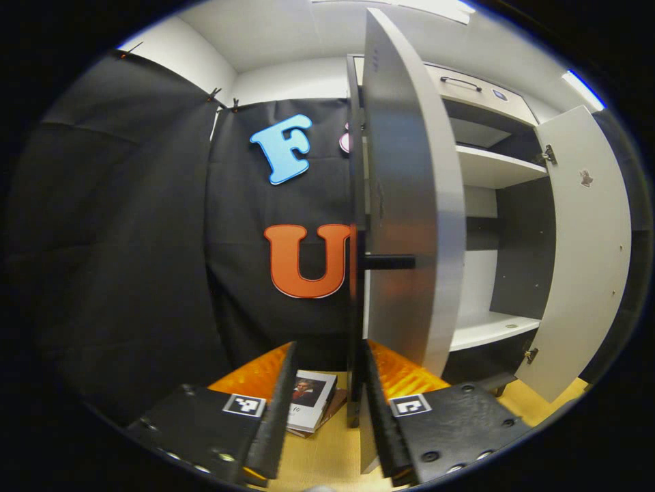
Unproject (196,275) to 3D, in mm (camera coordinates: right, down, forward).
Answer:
(-495, 122, 715)

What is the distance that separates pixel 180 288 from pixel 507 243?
104.2cm

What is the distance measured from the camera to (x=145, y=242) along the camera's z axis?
0.497 metres

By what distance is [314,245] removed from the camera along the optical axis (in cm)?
73.9

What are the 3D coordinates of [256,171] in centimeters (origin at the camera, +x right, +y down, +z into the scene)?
(-26.4, -31.3, 73.4)

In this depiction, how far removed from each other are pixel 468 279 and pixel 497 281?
105mm

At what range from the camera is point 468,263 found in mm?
509

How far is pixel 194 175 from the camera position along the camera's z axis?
2.206ft

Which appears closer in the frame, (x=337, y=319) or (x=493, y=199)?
(x=493, y=199)

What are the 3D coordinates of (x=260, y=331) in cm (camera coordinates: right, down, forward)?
(-26.4, 37.4, 76.4)

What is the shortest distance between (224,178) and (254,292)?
500 mm

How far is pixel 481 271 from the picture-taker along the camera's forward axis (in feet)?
1.667

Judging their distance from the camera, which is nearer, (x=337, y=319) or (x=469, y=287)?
(x=469, y=287)

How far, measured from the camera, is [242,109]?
716 mm

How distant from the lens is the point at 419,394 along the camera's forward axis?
2.47 inches

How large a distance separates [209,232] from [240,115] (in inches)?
22.63

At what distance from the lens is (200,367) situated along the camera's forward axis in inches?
25.32

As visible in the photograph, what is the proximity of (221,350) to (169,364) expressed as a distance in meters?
0.300

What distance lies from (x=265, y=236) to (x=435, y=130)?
70.3cm

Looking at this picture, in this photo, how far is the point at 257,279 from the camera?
751mm

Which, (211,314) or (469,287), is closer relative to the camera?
(469,287)
